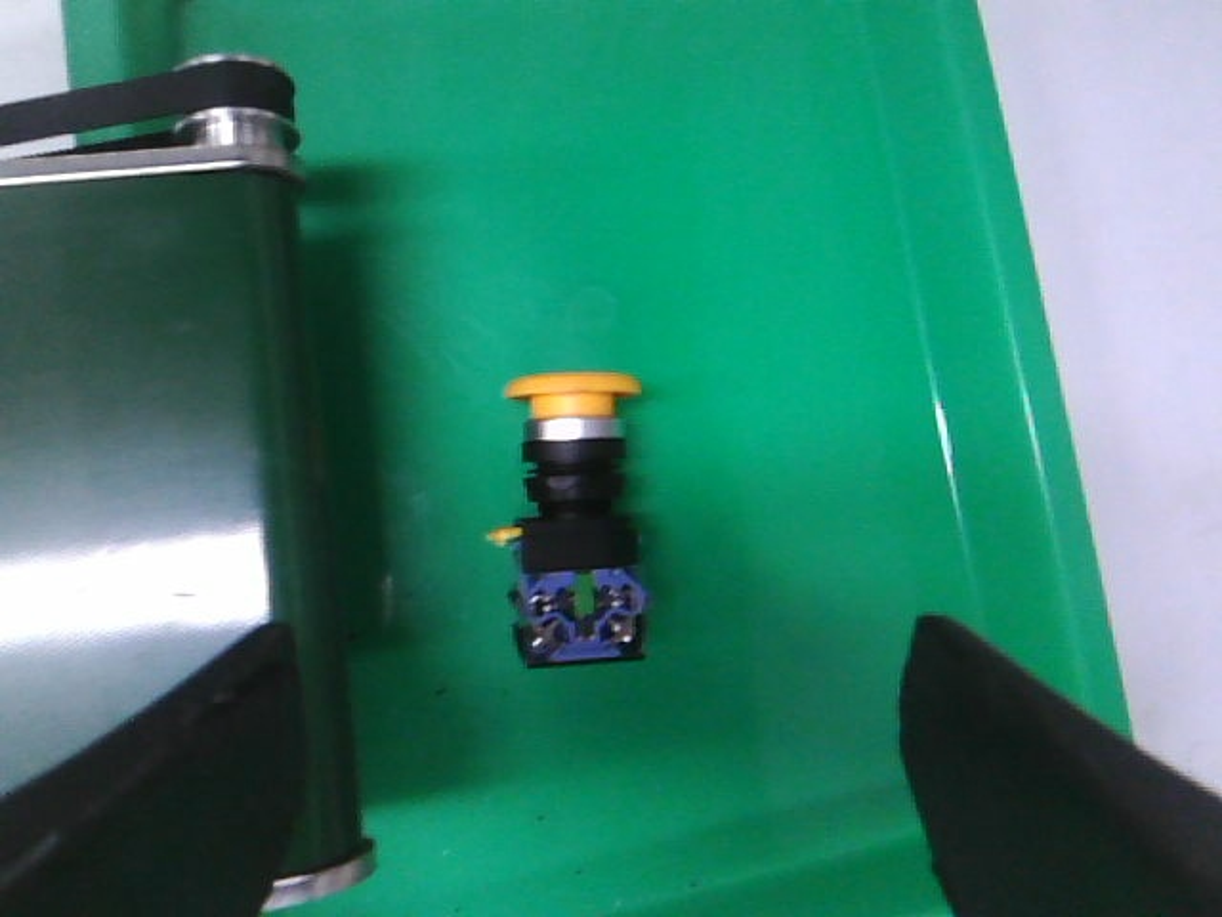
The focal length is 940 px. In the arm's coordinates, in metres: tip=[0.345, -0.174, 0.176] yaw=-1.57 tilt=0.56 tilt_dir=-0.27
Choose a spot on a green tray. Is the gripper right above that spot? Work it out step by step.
Green tray: at (745, 205)
Spot straight below the gripper: (542, 648)
Error right in the picture ≈ 0.070 m
Error up in the picture ≈ 0.141 m
Picture right, in the arm's axes = (cos(yaw), sin(yaw)) = (cos(-1.57), sin(-1.57)) = (0.001, -1.000)
Picture up, in the arm's axes = (-sin(yaw), cos(yaw)) = (1.000, 0.001)
Move = error right * picture right + error up * picture up = 0.070 * (0.001, -1.000) + 0.141 * (1.000, 0.001) = (0.141, -0.070) m
Target = tip + move = (0.345, -0.174) + (0.141, -0.070) = (0.486, -0.244) m
Length of the move = sqrt(0.141^2 + (-0.070)^2) = 0.157 m
Lined up (within 0.02 m)? 0.157 >= 0.02, so no
